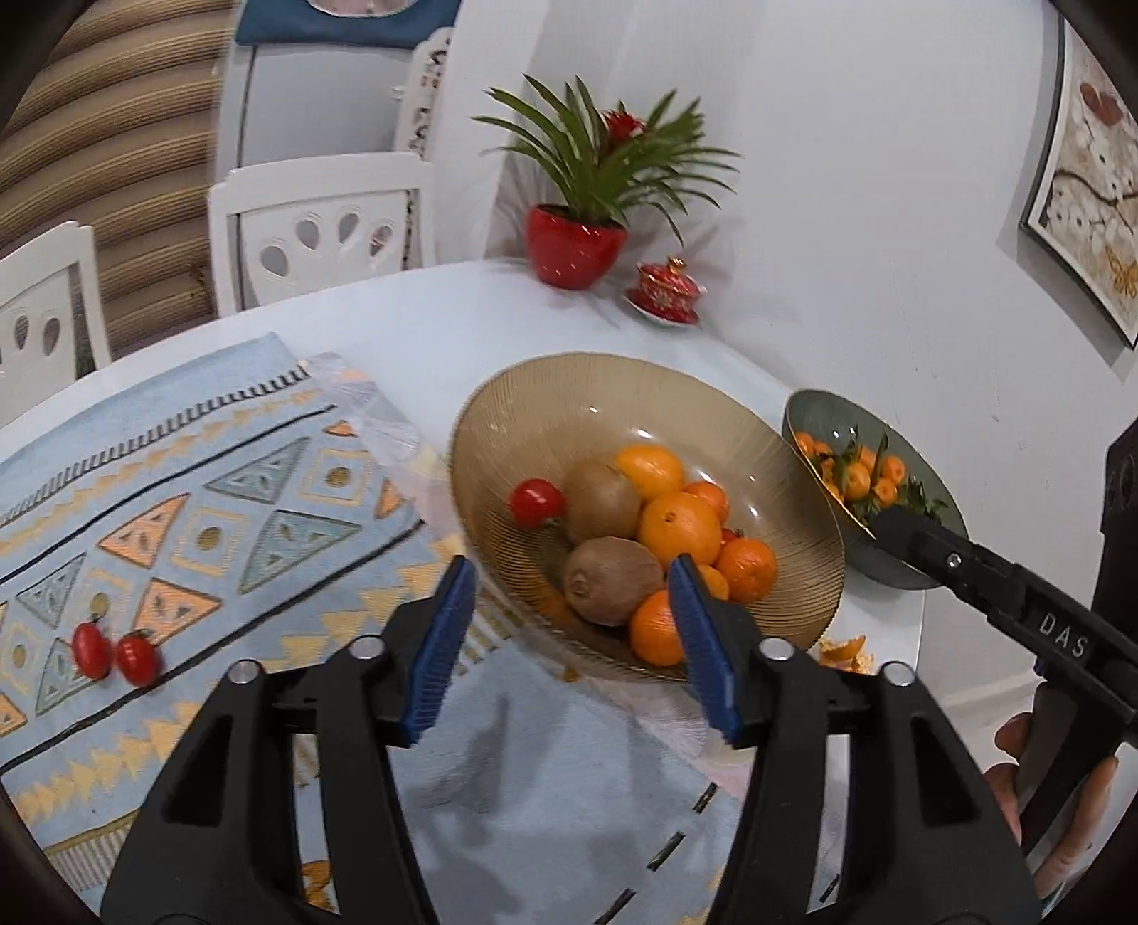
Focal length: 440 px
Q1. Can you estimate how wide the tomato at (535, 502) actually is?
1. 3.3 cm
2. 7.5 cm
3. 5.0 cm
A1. 1

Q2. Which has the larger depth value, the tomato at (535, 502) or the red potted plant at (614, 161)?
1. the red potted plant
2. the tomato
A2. 1

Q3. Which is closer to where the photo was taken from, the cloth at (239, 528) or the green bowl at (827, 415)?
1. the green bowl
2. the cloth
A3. 2

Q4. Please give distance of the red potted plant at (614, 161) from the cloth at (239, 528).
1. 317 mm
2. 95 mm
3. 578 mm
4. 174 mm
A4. 3

